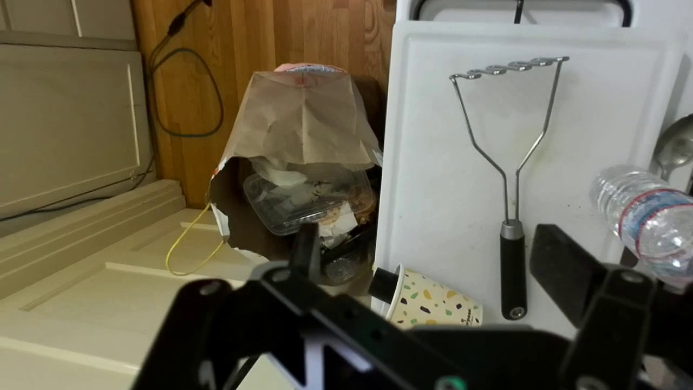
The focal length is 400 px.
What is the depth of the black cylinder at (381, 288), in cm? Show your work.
Physical span ≈ 3.7 cm
Opposite edges: (378, 299), (388, 271)
Apparent span = √((388 − 378)² + (299 − 271)²) = 30 px
Depth = focal length × physical span / apparent span = 400 × 3.7 / 30 = 49.3 cm
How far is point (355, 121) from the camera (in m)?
0.769
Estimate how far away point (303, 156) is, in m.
0.639
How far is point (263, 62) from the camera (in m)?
1.448
